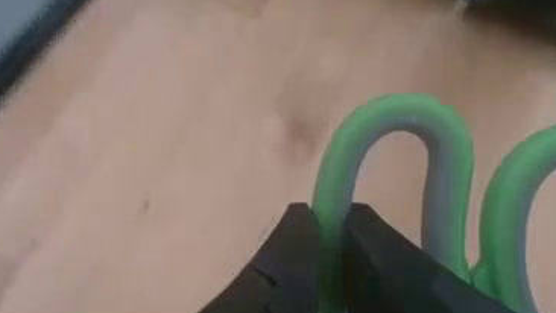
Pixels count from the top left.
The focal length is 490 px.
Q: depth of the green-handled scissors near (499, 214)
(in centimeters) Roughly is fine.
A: 10 centimeters.
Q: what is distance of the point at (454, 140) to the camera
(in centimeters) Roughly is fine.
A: 10 centimeters.
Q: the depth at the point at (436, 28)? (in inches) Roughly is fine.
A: 17 inches.
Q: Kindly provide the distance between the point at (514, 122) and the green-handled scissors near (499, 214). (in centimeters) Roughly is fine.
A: 33 centimeters.
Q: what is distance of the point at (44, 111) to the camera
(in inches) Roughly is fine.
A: 15 inches.
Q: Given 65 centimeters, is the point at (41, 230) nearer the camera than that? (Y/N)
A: Y.
